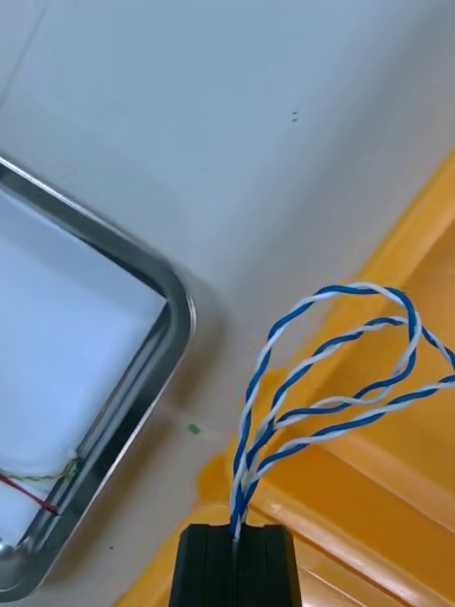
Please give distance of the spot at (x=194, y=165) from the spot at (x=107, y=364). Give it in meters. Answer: Roughly 0.128 meters.
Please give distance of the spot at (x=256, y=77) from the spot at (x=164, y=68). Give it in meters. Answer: Roughly 0.049 meters.
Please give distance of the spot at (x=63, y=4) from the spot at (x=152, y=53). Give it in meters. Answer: Roughly 0.052 meters.
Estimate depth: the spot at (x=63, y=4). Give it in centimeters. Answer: Depth: 24.4 centimeters.
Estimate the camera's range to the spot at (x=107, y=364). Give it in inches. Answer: Depth: 11.2 inches.
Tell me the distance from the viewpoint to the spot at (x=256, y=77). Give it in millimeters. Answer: About 242 millimeters.
